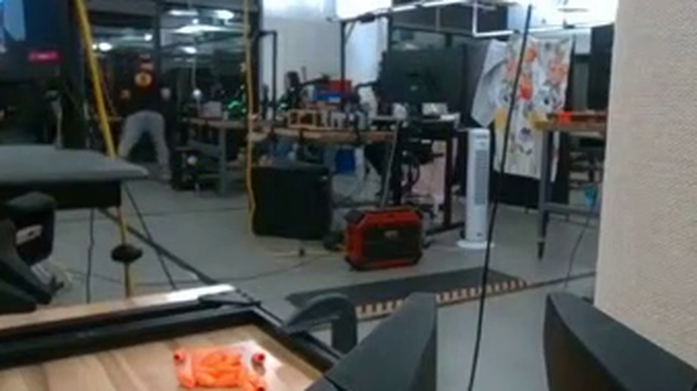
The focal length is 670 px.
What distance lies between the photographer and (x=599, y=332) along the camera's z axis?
0.280ft

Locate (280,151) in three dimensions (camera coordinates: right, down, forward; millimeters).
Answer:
(-508, -345, 5363)

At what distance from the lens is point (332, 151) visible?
17.188 feet

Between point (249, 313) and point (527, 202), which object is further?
point (527, 202)

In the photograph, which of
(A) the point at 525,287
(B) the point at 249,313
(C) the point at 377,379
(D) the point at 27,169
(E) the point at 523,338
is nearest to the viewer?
(C) the point at 377,379

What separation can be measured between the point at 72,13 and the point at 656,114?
1077 millimetres

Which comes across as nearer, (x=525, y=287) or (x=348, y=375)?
(x=348, y=375)

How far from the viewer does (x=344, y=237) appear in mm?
4719

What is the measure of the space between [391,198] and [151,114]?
2.02m

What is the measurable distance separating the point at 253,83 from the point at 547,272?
2722 mm

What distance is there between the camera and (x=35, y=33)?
43.91 inches

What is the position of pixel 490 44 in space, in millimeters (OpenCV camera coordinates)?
(1076, -1134, 4925)

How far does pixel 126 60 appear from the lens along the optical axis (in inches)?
214.38

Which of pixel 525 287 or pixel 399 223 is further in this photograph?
pixel 399 223

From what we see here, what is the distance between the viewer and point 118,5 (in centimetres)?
541.1

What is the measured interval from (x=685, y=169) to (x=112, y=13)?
574.9 centimetres

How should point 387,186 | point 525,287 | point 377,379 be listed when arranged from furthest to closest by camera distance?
point 387,186 → point 525,287 → point 377,379

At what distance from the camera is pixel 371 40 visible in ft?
17.54

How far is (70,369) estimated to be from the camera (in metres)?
0.70

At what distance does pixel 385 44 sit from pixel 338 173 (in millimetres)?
1095

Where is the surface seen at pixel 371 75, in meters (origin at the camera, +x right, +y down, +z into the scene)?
(0.199, -0.954, 5.339)

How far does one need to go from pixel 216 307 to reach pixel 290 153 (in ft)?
14.80

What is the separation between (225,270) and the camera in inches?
158.62
